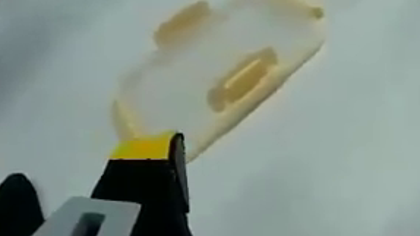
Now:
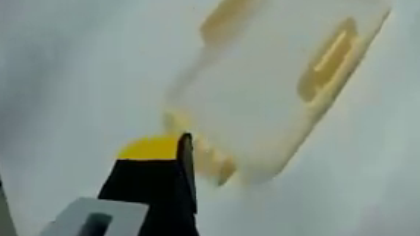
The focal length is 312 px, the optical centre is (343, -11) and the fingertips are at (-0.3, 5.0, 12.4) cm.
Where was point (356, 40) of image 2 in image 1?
[274, 67]
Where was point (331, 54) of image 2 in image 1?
[242, 76]
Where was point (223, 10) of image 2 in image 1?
[176, 22]
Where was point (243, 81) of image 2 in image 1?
[180, 85]
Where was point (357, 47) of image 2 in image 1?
[276, 74]
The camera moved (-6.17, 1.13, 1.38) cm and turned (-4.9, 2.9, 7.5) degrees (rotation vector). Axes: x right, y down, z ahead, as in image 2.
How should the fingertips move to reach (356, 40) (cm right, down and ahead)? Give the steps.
Same point in image 1: (274, 67)
Lens distortion: small
Without the rotation = (274, 67) rotated by (4.9, -2.9, -7.5) degrees = (268, 49)
Disparity in x = 268 - 356 = -88 px
Pixels from centre = 268 - 343 = -75 px
Depth = (focal length * move right - pixels from centre * move ahead) / disparity = (312 * (-6.17) - (-75) * 1.38) / (-88) = (-1925.04 - (-103.5)) / (-88) = -1821.54 / (-88) = 20.7 cm
Right of the camera = (x - centre x) * depth / focal length = (356 - 343) * 20.7 / 312 = 0.9 cm
Down from the camera = (y - centre y) * depth / focal length = (40 - (-11)) * 20.7 / 312 = 3.4 cm
From the fingertips = (right, down, depth) - fingertips = (0.9, 3.4, 20.7) - (-0.3, 5.0, 12.4) = (1.2, -1.6, 8.3) cm
Would closing now pinch that exact spot? no
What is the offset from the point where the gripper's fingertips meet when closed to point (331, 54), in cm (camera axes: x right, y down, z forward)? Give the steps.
Same point in image 1: (242, 76)
Lens distortion: large, but it mostly cancels out here
Without the rotation = (242, 76) rotated by (4.9, -2.9, -7.5) degrees = (237, 62)
Disparity in x = 237 - 331 = -94 px
Pixels from centre = 237 - 343 = -106 px
Depth = (focal length * move right - pixels from centre * move ahead) / disparity = (312 * (-6.17) - (-106) * 1.38) / (-94) = (-1925.04 - (-146.28)) / (-94) = -1778.76 / (-94) = 18.9 cm
Right of the camera = (x - centre x) * depth / focal length = (331 - 343) * 18.9 / 312 = -0.7 cm
Down from the camera = (y - centre y) * depth / focal length = (54 - (-11)) * 18.9 / 312 = 3.9 cm
From the fingertips = (right, down, depth) - fingertips = (-0.7, 3.9, 18.9) - (-0.3, 5.0, 12.4) = (-0.4, -1.1, 6.5) cm
Would closing now pinch that exact spot? no
